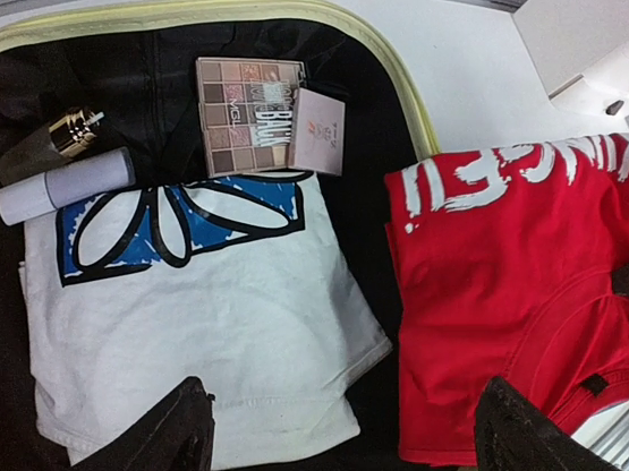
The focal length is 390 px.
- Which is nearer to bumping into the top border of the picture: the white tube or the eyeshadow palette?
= the eyeshadow palette
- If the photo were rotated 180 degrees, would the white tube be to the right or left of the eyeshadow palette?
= right
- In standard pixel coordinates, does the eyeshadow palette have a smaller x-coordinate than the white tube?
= no
